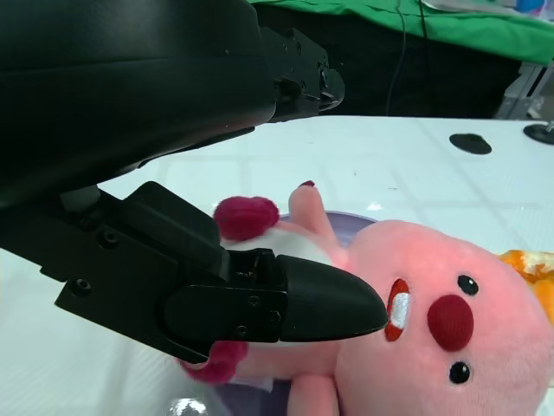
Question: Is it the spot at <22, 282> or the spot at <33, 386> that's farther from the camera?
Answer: the spot at <22, 282>

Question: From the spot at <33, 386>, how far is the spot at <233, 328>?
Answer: 19.0 cm

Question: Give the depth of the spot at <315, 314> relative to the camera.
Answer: 10.2 cm

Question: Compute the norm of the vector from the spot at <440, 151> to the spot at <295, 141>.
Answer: 20.5 cm

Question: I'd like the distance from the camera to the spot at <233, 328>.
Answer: 10.0 cm

